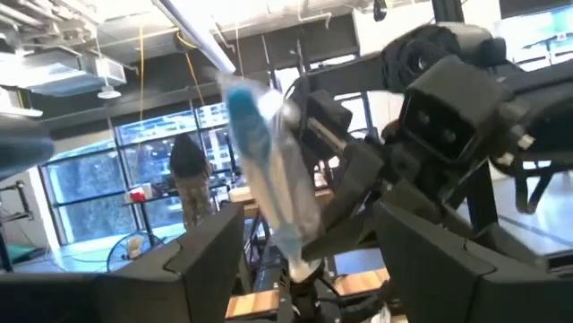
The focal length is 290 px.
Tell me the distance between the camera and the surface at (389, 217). 9 cm or so.
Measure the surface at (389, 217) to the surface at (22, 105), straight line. I'd say 568 cm.
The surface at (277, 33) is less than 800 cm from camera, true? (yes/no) Yes.
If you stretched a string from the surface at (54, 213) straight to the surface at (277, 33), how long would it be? About 431 cm apart.
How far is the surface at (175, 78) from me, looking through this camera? Estimated at 424 cm.
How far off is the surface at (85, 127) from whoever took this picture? Its depth is about 433 cm.
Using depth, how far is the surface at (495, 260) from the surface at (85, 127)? roughly 531 cm
